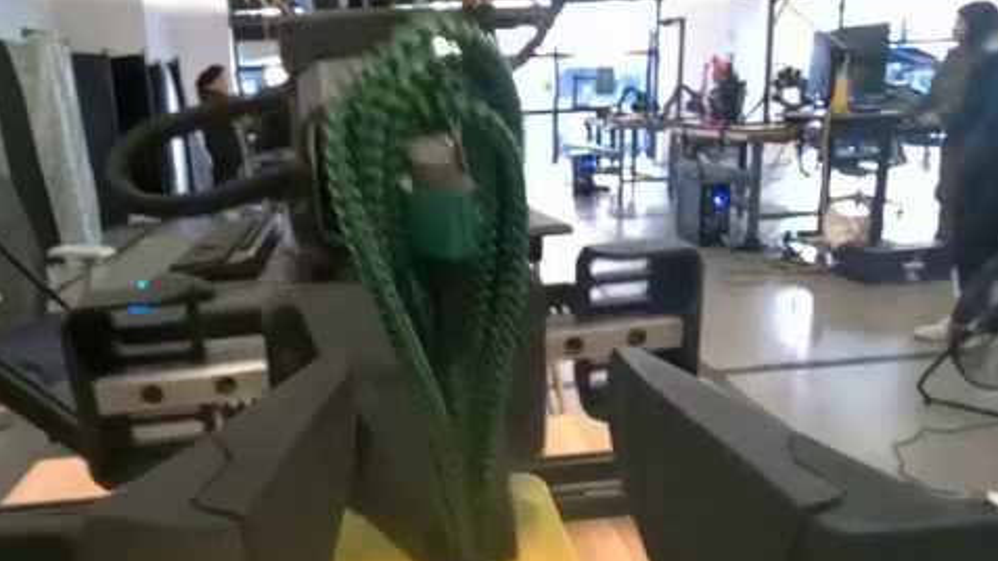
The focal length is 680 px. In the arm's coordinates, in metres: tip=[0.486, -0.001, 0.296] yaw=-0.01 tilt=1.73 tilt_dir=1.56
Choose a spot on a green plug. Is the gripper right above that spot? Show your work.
Green plug: pixel (440, 212)
Spot straight below the gripper: (488, 375)
Error right in the picture ≈ -0.008 m
Error up in the picture ≈ -0.006 m, ignoring height (the point only appears above the landing spot because of the viewpoint)
Picture right, in the arm's axes = (cos(yaw), sin(yaw)) = (cos(-0.01), sin(-0.01)) = (1.000, -0.010)
Picture up, in the arm's axes = (-sin(yaw), cos(yaw)) = (0.010, 1.000)
Move = error right × picture right + error up × picture up = -0.008 × (1.000, -0.010) + (-0.006) × (0.010, 1.000) = (-0.008, -0.006) m
Goal = tip + move = (0.486, -0.001) + (-0.008, -0.006) = (0.478, -0.007) m
Length of the move = √((-0.008)² + (-0.006)²) = 0.010 m
Lined up (within 0.02 m)? 0.010 < 0.02, so yes
